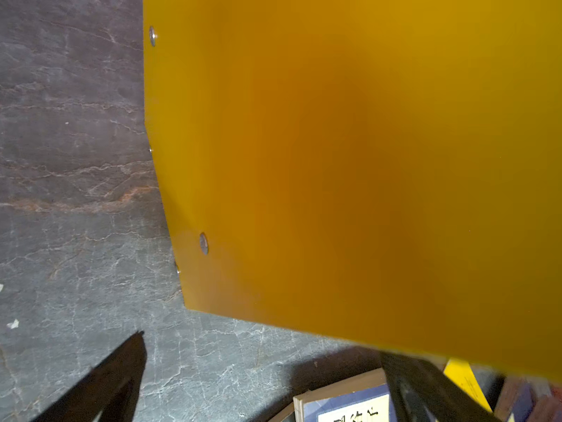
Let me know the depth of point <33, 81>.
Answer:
Approx. 21.9 cm
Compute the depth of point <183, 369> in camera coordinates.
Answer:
Approx. 21.7 cm
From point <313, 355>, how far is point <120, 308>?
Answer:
Approx. 21.5 cm
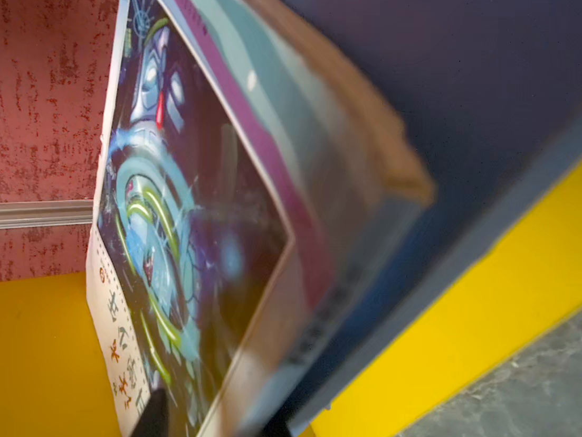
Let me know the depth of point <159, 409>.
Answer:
Approx. 7.9 cm
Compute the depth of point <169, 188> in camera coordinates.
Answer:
Approx. 13.7 cm
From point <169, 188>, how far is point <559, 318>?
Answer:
Approx. 16.9 cm
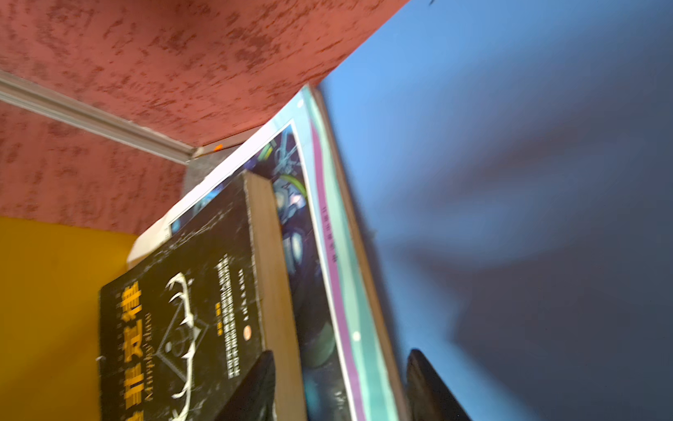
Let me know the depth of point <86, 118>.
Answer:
Approx. 53.2 cm
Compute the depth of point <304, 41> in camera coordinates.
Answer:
Approx. 30.8 cm
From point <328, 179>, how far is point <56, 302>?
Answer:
Approx. 26.3 cm
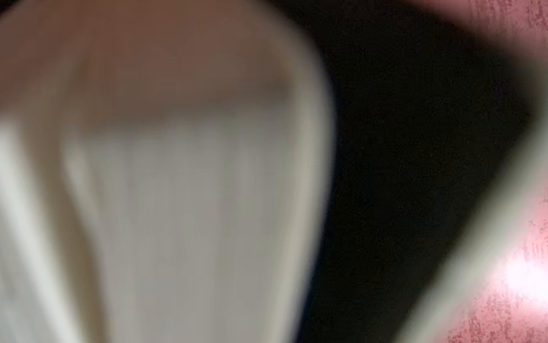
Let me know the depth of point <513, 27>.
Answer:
Approx. 74.6 cm
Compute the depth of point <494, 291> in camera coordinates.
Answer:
Approx. 83.4 cm
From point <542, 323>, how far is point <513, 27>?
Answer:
Approx. 46.2 cm
